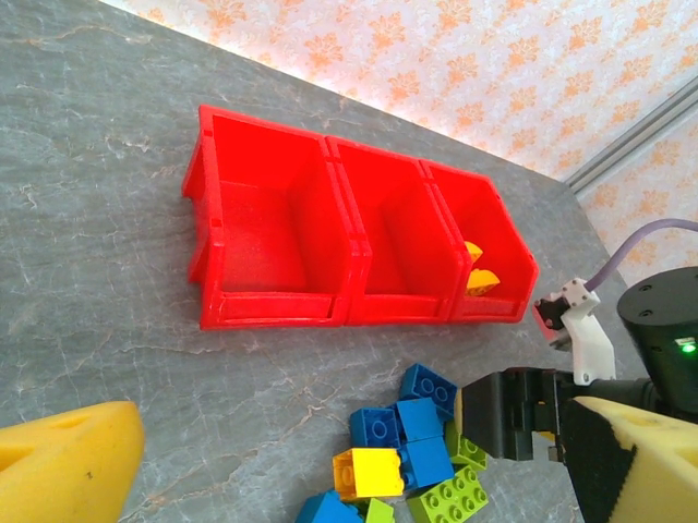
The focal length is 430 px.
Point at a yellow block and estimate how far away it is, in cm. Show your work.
Location: (366, 473)
Opposite edges: (334, 476), (398, 469)
Span in the image = √((398 - 334)² + (476 - 469)²) = 64 px
Actual span ≈ 4.8 cm
Depth = focal length × actual span / span in the image = 430 × 4.8 / 64 = 32.2 cm
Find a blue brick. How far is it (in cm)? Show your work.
Location: (372, 425)
Opposite edges: (350, 427), (397, 427)
Span in the image = 397 - 350 = 47 px
Actual span ≈ 3.8 cm
Depth = focal length × actual span / span in the image = 430 × 3.8 / 47 = 34.8 cm
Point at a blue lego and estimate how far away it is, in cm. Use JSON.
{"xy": [422, 381], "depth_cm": 38.1}
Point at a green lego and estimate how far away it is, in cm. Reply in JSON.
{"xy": [456, 498], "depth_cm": 33.8}
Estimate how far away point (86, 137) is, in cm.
37.6
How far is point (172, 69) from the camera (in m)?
0.483
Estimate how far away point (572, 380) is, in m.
0.299
